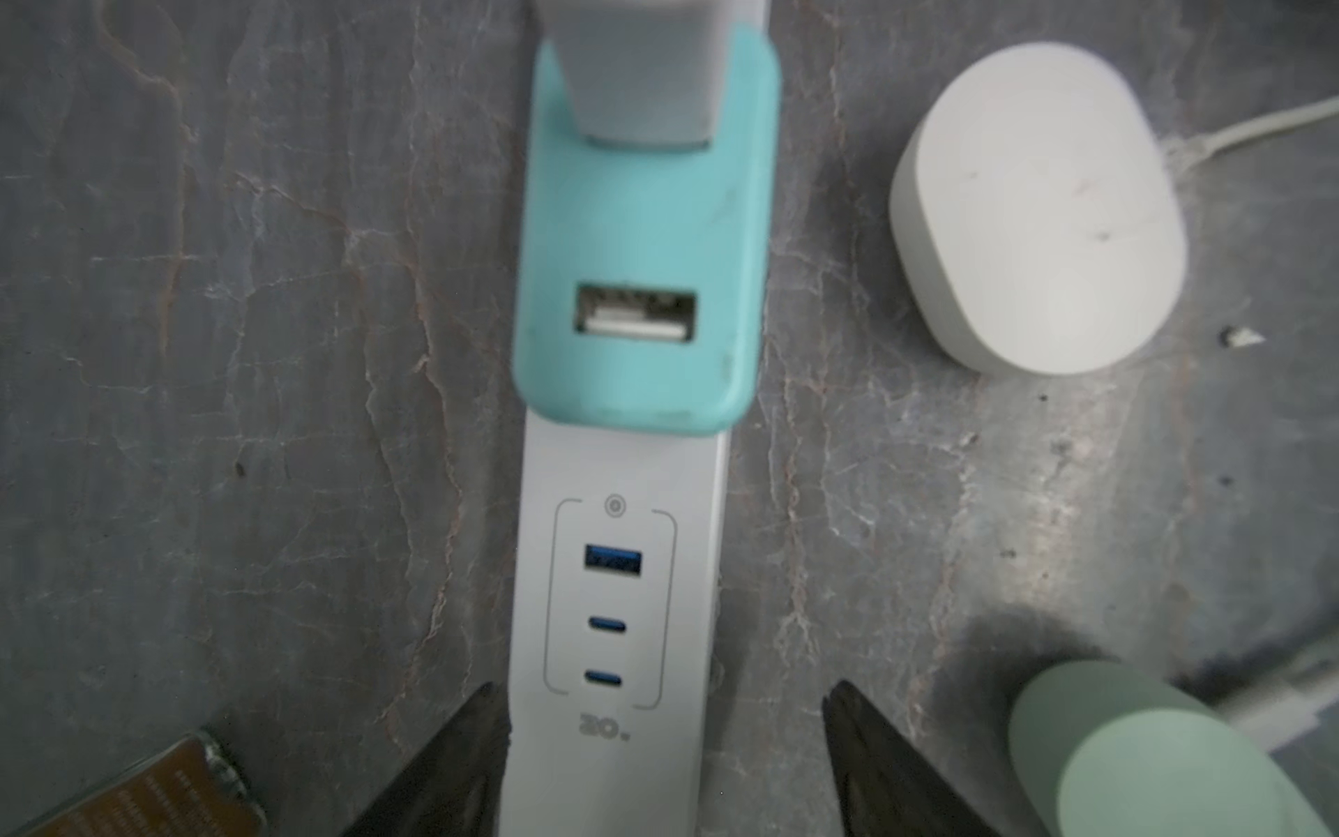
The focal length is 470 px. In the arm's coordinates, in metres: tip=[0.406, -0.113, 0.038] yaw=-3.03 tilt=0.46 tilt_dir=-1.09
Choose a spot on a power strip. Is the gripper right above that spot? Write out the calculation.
Power strip: at (621, 495)
Spot straight below the gripper: (667, 683)
Offset right in the picture ≈ -0.010 m
Offset up in the picture ≈ 0.036 m
Picture right, in the arm's axes = (cos(yaw), sin(yaw)) = (cos(-3.03), sin(-3.03)) = (-0.994, -0.111)
Picture up, in the arm's axes = (-sin(yaw), cos(yaw)) = (0.111, -0.994)
Move = offset right × picture right + offset up × picture up = -0.010 × (-0.994, -0.111) + 0.036 × (0.111, -0.994) = (0.014, -0.035) m
Target = tip + move = (0.406, -0.113) + (0.014, -0.035) = (0.420, -0.148) m
Length of the move = √(0.014² + (-0.035)²) = 0.038 m
Lined up (within 0.02 m)? 0.038 ≥ 0.02, so no
